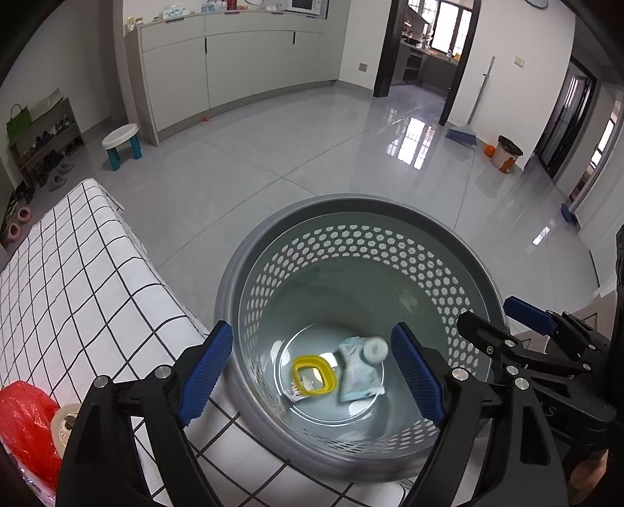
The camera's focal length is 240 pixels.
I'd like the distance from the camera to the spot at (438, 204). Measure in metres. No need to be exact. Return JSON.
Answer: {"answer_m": 1.02}
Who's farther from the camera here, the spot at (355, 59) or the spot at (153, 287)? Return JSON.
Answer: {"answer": "spot at (355, 59)"}
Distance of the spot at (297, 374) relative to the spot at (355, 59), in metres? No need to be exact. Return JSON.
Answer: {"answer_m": 2.78}
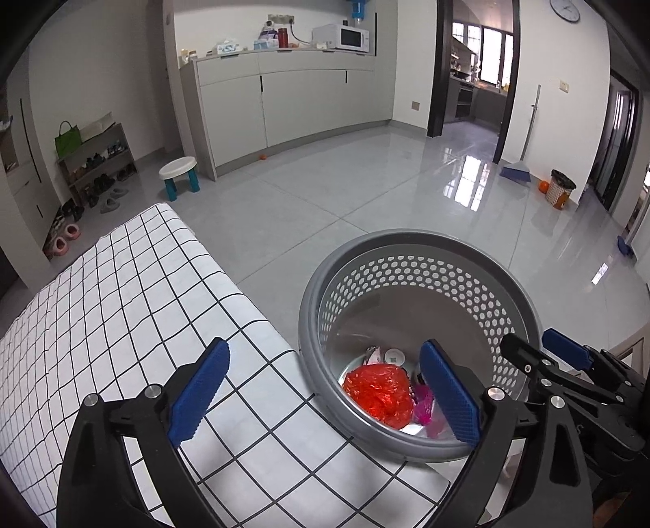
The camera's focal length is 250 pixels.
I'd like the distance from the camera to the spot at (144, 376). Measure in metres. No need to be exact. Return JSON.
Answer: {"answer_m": 0.19}
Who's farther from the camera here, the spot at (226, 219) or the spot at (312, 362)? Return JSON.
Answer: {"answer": "spot at (226, 219)"}
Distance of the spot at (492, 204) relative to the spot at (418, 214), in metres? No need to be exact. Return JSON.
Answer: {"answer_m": 0.60}
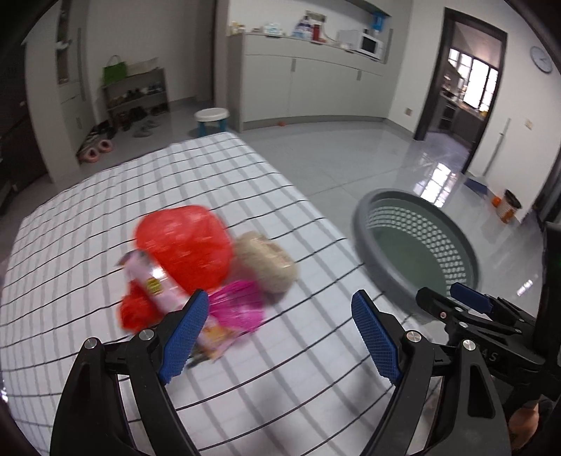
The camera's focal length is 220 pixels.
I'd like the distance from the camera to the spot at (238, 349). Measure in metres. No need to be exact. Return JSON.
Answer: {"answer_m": 0.19}
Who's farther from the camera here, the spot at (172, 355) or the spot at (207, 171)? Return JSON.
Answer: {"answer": "spot at (207, 171)"}
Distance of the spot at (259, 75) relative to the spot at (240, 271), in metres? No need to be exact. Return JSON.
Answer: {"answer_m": 1.60}
